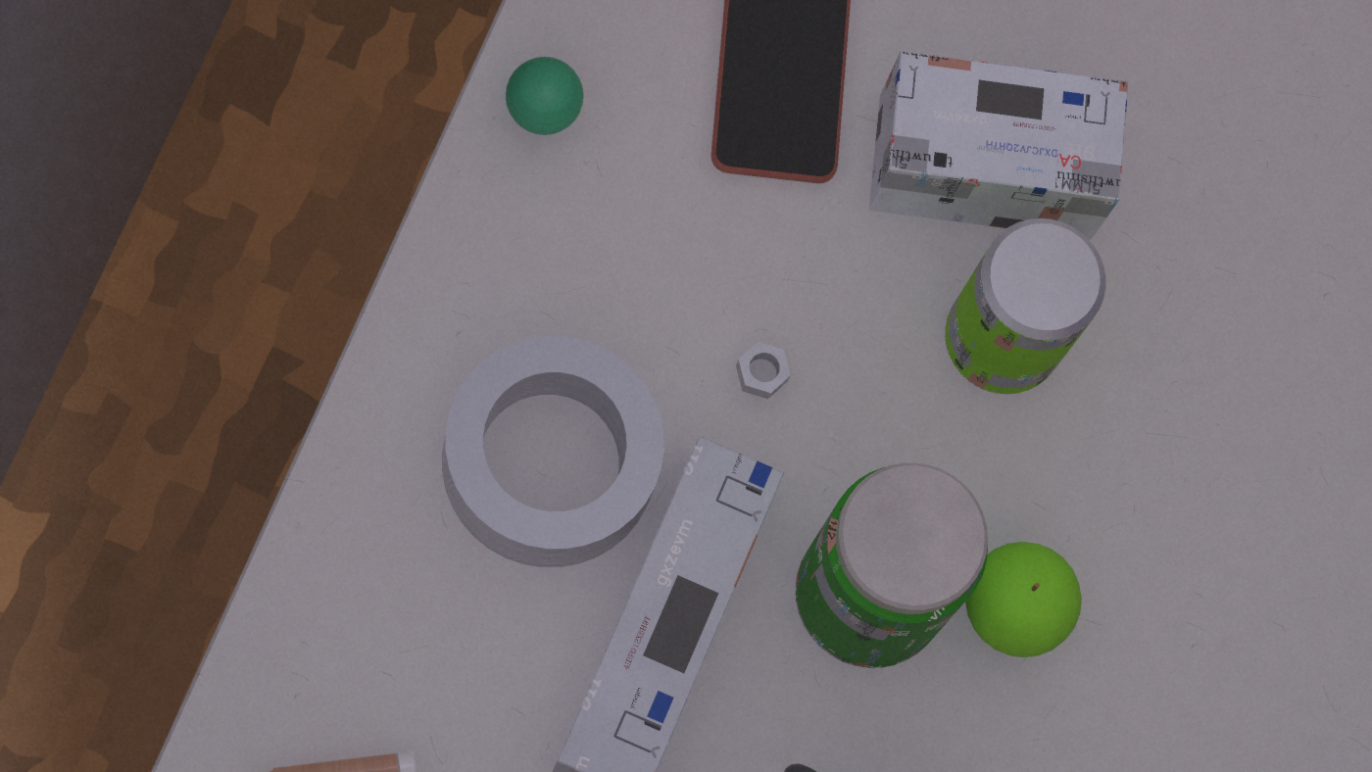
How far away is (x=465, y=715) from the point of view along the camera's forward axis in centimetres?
199.6

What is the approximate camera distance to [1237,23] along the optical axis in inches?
84.27

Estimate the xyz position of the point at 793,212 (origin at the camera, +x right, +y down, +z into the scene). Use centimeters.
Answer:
(5.9, -9.6, 208.5)

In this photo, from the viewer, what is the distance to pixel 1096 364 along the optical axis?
81.91 inches

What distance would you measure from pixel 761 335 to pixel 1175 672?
29.0cm

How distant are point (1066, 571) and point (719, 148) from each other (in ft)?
1.002

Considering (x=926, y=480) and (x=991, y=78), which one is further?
(x=991, y=78)

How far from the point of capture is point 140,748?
2.763m

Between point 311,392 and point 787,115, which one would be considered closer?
point 787,115

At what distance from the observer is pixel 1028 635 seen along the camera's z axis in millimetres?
1988

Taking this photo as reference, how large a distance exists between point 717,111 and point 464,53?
86.4 centimetres

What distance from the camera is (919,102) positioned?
202.9 cm

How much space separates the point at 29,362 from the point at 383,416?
2.439 ft

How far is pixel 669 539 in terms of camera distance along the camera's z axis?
1.986 m

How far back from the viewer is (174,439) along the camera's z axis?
9.263ft

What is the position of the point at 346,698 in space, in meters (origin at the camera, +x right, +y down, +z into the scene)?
(-0.180, 0.165, 1.992)

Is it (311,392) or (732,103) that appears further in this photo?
(311,392)
